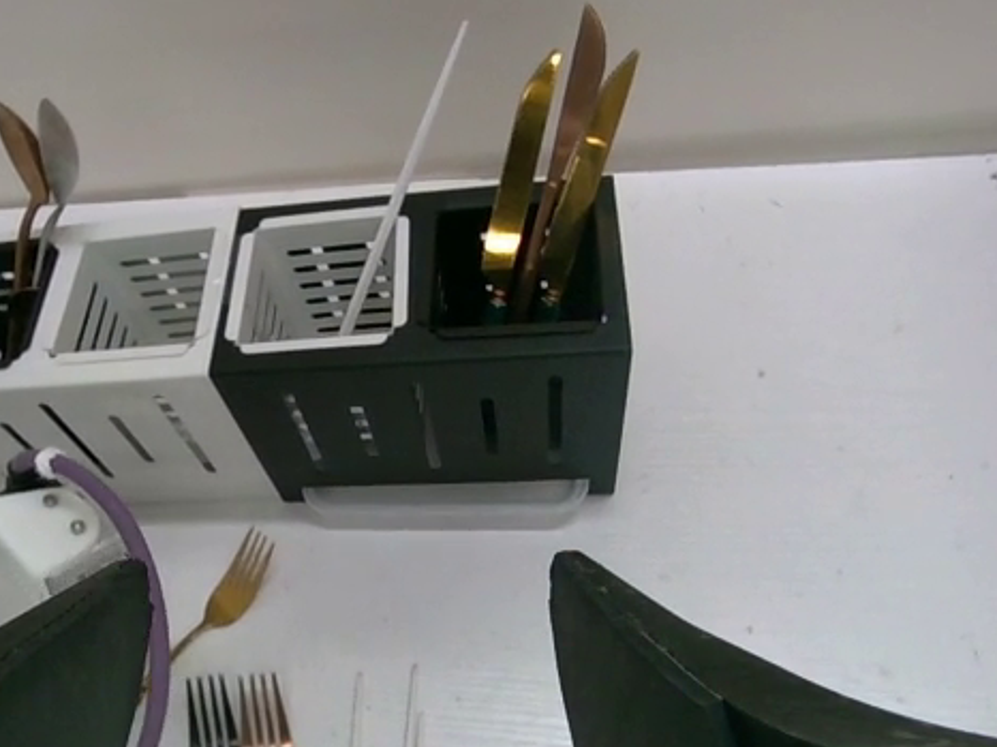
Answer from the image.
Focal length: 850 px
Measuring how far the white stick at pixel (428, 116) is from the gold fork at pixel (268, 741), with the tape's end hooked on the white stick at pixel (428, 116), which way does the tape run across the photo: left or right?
left
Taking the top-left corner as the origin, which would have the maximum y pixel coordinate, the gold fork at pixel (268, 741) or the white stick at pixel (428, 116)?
the gold fork
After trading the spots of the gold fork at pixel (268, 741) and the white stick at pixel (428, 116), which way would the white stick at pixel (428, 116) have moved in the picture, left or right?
left
